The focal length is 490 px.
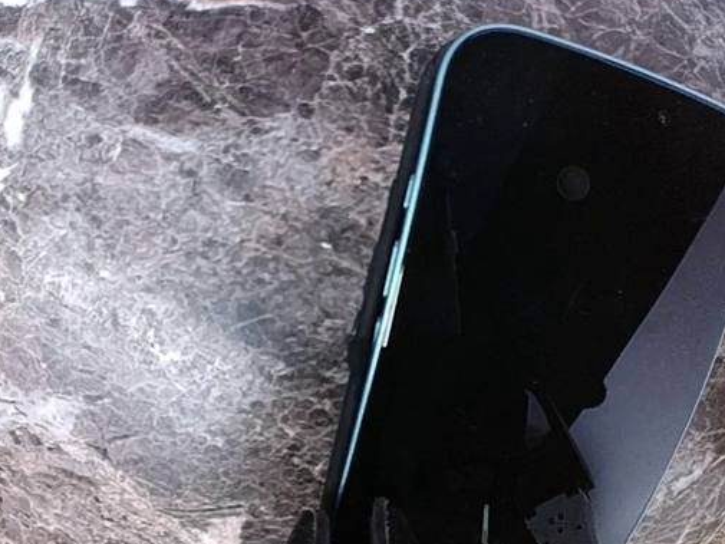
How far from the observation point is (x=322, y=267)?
3.92 inches

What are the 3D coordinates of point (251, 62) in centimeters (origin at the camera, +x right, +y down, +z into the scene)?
(-2.3, -4.3, 9.4)

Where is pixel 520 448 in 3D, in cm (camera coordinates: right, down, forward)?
(3.4, 3.8, 9.8)

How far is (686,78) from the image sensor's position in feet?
0.31

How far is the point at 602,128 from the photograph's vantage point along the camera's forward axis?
87 millimetres

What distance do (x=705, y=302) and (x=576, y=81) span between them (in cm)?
6.0

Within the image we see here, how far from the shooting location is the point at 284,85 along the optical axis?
95mm

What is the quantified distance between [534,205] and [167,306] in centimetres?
7.8

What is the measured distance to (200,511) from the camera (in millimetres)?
107

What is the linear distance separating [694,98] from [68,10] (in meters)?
0.15

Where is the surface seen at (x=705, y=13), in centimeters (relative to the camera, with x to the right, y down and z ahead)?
(8.7, -6.5, 9.2)

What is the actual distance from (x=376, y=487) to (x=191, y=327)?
5.2cm

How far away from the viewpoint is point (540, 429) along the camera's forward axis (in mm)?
97

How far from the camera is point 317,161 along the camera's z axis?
9.7 centimetres

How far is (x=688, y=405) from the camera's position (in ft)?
0.34

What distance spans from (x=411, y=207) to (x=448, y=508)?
0.07 meters

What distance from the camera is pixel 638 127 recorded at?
0.288ft

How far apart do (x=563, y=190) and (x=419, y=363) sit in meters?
0.04
